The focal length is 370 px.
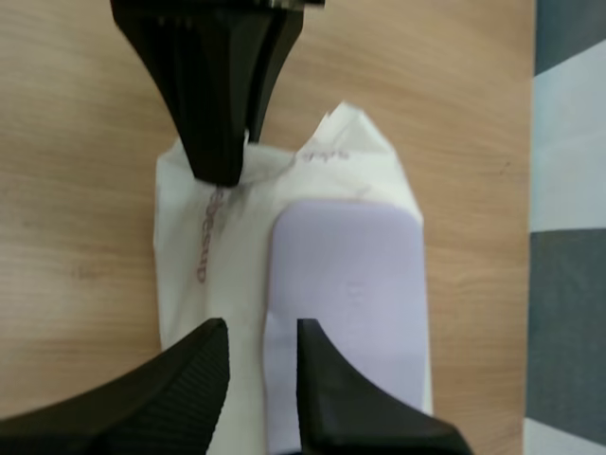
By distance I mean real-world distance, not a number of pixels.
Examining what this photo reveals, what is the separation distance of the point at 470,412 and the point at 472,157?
0.194 metres

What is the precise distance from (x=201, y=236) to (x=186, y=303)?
0.104ft

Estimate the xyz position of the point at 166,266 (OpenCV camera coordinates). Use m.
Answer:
(-0.068, 0.017, 0.178)

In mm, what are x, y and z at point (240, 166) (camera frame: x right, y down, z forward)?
(-27, -27, 152)

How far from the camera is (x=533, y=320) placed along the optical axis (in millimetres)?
301

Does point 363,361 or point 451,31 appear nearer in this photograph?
point 363,361

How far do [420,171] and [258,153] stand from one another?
15.9 cm

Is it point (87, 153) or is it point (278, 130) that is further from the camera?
point (278, 130)

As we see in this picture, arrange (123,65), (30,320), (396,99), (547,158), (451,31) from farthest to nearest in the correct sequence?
(547,158)
(451,31)
(396,99)
(123,65)
(30,320)

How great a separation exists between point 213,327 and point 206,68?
85 millimetres

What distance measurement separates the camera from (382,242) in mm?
141

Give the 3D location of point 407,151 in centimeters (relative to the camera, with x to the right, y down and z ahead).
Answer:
(7.4, -5.8, 26.4)

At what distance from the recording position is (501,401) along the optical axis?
0.284m

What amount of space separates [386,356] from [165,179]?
0.427 ft

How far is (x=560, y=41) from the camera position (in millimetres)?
322

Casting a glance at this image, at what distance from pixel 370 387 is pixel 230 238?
0.088 meters

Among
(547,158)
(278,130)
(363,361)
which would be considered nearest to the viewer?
(363,361)

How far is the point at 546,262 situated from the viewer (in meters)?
0.300

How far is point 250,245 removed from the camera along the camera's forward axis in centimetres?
13.8

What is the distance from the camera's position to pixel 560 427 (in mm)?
277

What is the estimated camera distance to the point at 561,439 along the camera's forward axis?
0.274 m

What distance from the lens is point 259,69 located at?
141 mm

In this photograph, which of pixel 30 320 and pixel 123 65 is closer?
pixel 30 320
